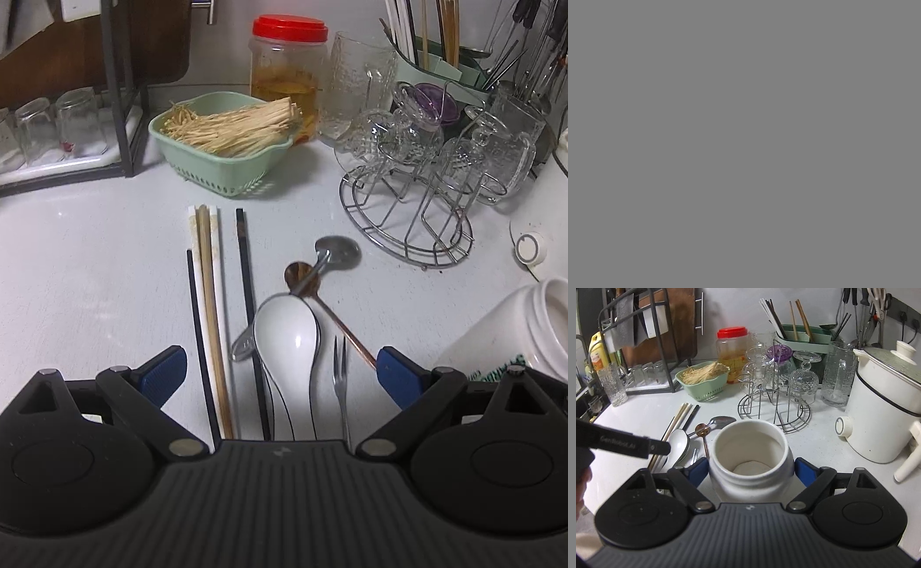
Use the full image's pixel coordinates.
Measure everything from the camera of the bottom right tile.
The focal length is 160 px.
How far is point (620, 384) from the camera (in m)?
0.433
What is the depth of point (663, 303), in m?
0.319
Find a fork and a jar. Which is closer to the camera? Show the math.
Fork: at (694, 455), depth ≈ 27.8 cm
Jar: at (750, 451), depth ≈ 15.6 cm
Compare the depths: 15.6 < 27.8
Closer to the camera: jar
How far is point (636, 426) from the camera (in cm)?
35.0
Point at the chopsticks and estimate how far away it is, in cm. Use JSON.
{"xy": [679, 421], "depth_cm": 34.8}
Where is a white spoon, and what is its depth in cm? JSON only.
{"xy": [679, 442], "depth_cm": 27.1}
